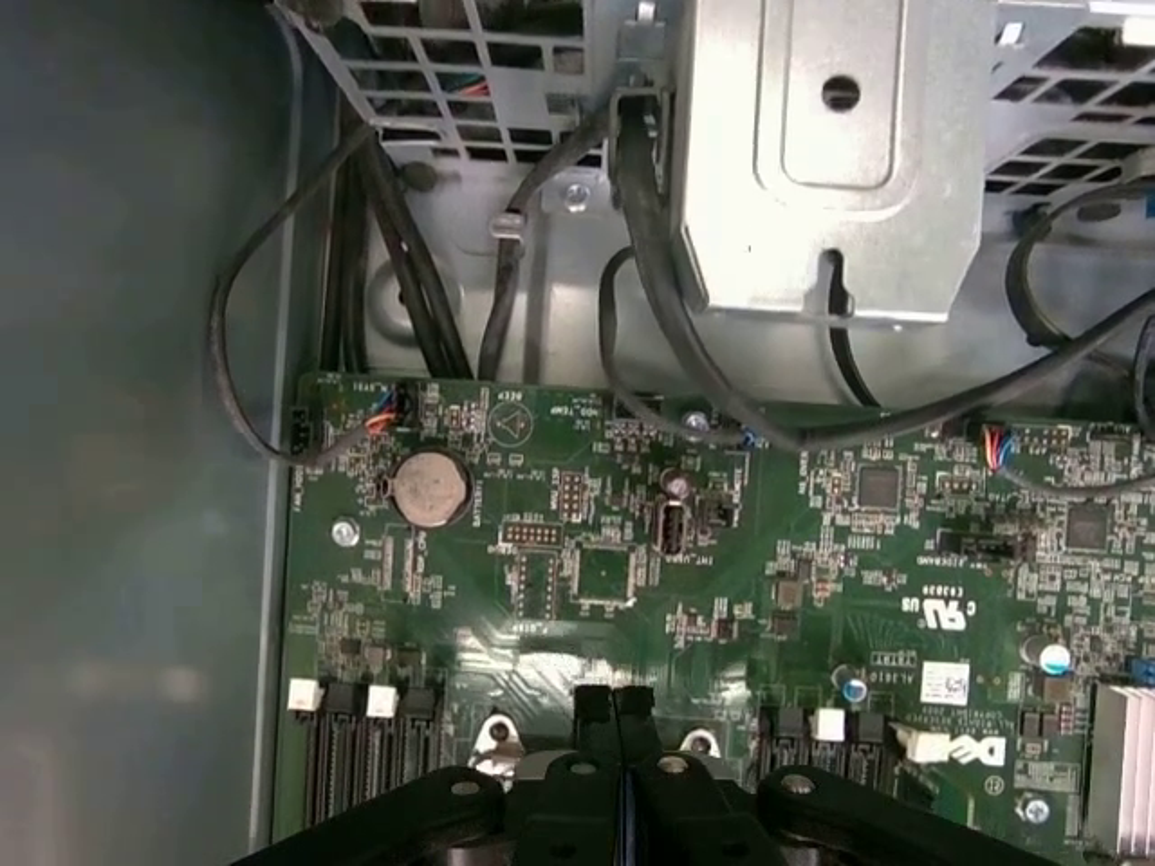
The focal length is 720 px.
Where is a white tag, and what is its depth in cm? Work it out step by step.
Location: (944, 677)
Opposite edges: (921, 684), (968, 684)
Size in the image = 968 - 921 = 47 px
Actual size: about 1.3 cm
Depth = focal length * actual size / size in the image = 720 * 1.3 / 47 = 19.9 cm
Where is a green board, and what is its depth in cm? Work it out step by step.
Location: (896, 563)
Opposite edges: (291, 532), (1125, 664)
Size in the image = sqrt((1125 - 291)^2 + (664 - 532)^2) = 844 px
Actual size: about 23.4 cm
Depth = focal length * actual size / size in the image = 720 * 23.4 / 844 = 20.0 cm
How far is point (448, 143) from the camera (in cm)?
19.1
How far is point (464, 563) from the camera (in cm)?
19.8
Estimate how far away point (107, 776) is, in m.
0.131
